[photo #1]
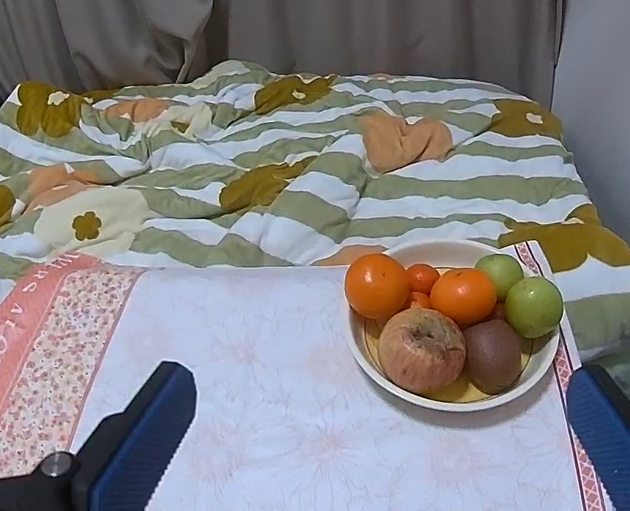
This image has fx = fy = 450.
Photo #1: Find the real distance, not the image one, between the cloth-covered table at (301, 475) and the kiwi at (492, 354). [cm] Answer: The Euclidean distance from the cloth-covered table at (301, 475) to the kiwi at (492, 354) measures 18.5 cm.
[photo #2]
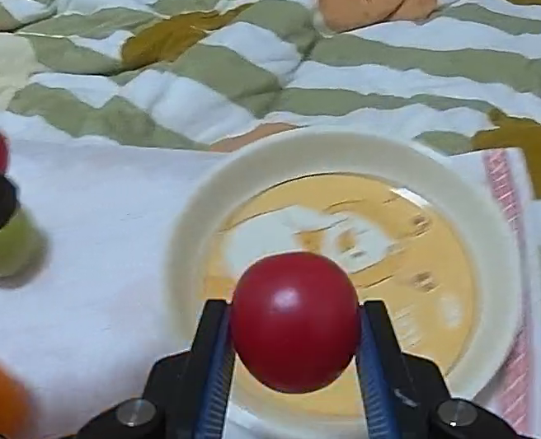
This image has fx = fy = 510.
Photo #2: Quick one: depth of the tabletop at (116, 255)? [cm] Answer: The tabletop at (116, 255) lies at roughly 31.9 cm from the camera.
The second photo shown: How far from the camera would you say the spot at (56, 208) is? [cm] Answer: Along the camera's viewing axis, the spot at (56, 208) is 34.4 cm out.
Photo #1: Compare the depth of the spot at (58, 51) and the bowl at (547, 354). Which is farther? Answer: As for the spot at (58, 51) and the bowl at (547, 354), the farther away is the spot at (58, 51).
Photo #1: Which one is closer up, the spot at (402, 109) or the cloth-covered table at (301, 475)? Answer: Of the spot at (402, 109) and the cloth-covered table at (301, 475), nearest the camera position is the cloth-covered table at (301, 475).
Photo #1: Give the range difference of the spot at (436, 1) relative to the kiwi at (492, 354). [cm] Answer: Along the depth axis, the spot at (436, 1) lies beyond the kiwi at (492, 354) by 88.6 cm.
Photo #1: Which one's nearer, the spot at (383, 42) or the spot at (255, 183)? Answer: Of the spot at (383, 42) and the spot at (255, 183), the one in front from the camera's view is the spot at (255, 183).
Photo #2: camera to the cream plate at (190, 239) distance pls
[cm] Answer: The camera is separated from the cream plate at (190, 239) by 29.6 cm.
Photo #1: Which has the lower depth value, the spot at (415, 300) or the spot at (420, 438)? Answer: Comparing how far the spot at (415, 300) and the spot at (420, 438) are from the camera, the nearer is the spot at (420, 438).
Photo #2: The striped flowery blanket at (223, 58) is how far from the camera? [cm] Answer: The striped flowery blanket at (223, 58) lies at roughly 65.8 cm from the camera.
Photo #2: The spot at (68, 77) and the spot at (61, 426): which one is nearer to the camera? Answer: Between the spot at (68, 77) and the spot at (61, 426), the one that comes first in depth is the spot at (61, 426).
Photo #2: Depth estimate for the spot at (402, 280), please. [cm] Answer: The camera is separated from the spot at (402, 280) by 28.8 cm.
